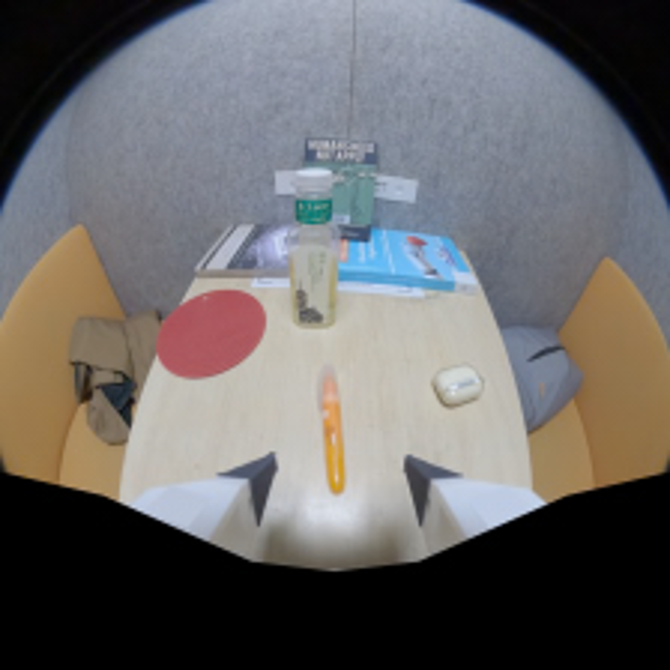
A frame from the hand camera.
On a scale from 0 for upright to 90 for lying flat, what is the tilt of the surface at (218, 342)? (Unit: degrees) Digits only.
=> 89
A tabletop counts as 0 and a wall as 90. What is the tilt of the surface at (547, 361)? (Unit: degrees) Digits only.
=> 11
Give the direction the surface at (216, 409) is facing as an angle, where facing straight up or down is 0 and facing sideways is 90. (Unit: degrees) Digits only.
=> 0
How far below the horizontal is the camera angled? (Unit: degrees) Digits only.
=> 46
